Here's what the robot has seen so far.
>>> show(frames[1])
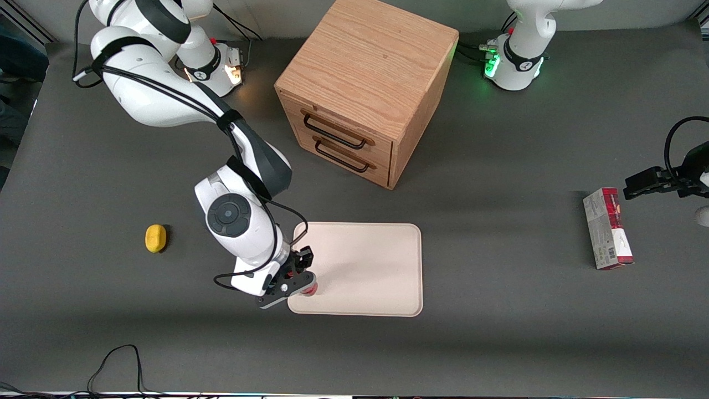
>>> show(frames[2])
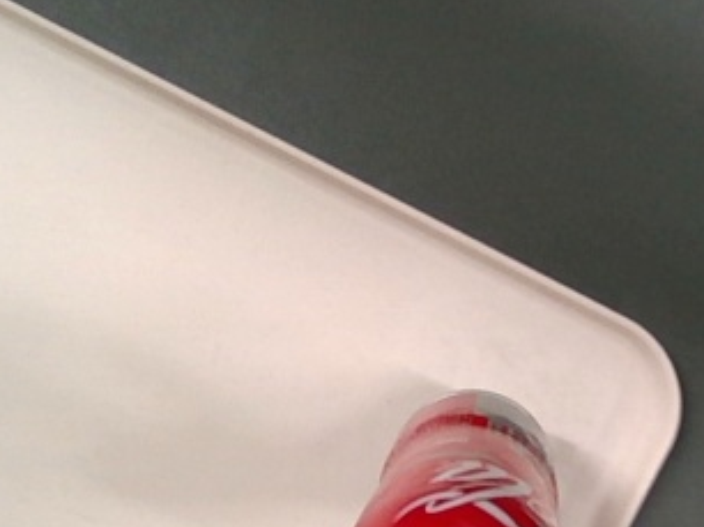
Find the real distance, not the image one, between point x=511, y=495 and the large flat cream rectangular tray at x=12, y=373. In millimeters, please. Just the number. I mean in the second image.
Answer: 249
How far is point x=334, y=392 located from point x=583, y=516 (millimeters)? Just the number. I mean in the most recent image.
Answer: 104
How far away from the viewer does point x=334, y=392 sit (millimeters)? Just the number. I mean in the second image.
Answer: 335
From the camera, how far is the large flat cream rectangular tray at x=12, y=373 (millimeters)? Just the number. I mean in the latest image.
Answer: 356
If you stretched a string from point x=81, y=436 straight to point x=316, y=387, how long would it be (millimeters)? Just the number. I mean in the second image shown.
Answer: 92
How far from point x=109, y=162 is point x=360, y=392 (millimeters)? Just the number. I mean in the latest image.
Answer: 130
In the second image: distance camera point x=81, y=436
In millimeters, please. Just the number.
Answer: 349
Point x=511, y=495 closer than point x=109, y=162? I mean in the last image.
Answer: yes
